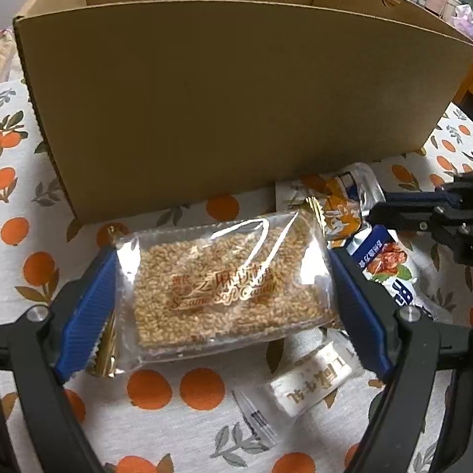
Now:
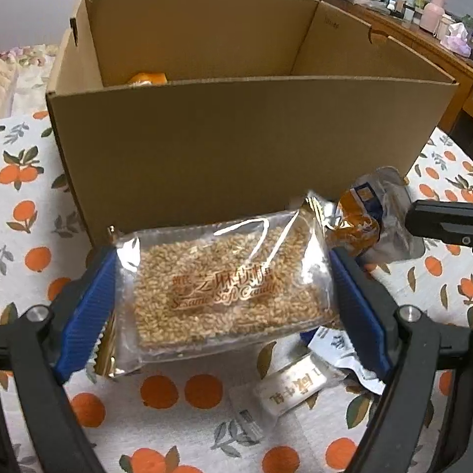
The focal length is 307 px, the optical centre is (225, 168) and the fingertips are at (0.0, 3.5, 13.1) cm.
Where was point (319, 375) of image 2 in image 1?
[343, 365]
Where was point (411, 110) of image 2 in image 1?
[432, 72]
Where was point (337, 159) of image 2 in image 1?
[353, 121]
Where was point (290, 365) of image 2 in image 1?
[309, 355]
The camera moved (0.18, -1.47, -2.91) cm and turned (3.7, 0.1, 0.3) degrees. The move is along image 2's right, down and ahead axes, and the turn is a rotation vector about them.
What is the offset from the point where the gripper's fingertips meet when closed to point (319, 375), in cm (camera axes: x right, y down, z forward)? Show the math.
Same point in image 1: (343, 365)
Lens distortion: too large to triangulate
Depth by eye ≈ 13.6 cm
Right of the camera ≈ 5.2 cm
Down from the camera ≈ 11.4 cm
From the fingertips = (right, down, depth) - fingertips = (5.2, 11.4, 13.6) - (0.0, 3.5, 13.1) = (5.2, 7.9, 0.5) cm
Between the fingers? no
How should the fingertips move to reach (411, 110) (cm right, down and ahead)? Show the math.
Same point in image 1: (432, 72)
Lens distortion: too large to triangulate
Depth by eye ≈ 20.4 cm
Right of the camera ≈ 14.5 cm
Down from the camera ≈ -4.6 cm
From the fingertips = (right, down, depth) - fingertips = (14.5, -4.6, 20.4) - (0.0, 3.5, 13.1) = (14.5, -8.1, 7.3) cm
Between the fingers? no
